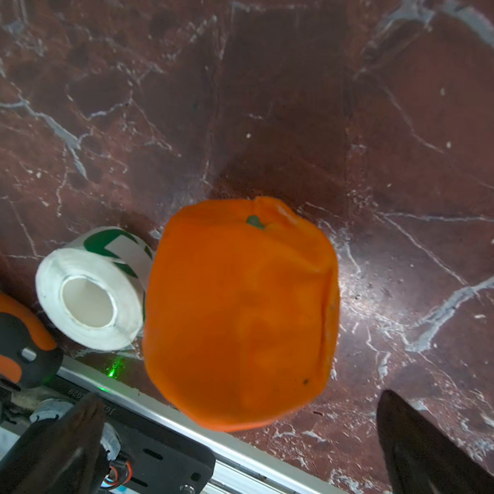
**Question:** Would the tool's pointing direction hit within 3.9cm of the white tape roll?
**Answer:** no

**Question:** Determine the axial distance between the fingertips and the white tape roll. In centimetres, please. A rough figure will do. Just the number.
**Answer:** 5

